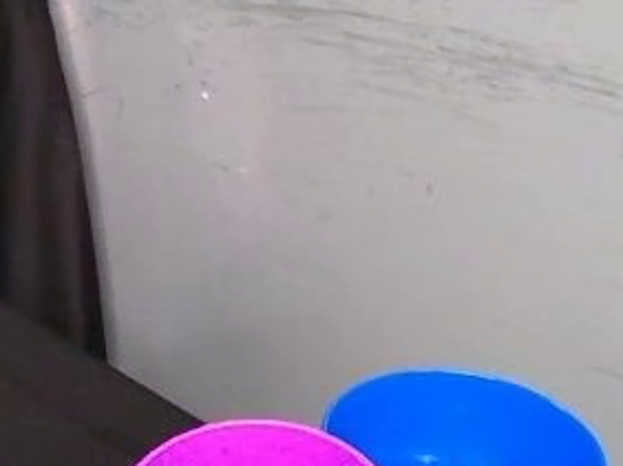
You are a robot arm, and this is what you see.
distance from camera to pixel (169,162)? It's roughly 0.879m from the lens.
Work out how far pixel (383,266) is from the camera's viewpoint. Roughly 0.728m.
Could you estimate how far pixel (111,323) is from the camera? It's roughly 1.070m from the lens.
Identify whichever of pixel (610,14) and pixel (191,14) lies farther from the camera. Probably pixel (191,14).
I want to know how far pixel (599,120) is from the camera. About 0.565m from the camera.
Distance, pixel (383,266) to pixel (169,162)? Just about 0.271m.
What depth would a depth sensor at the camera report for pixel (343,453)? Pixel (343,453) sits about 0.161m away.
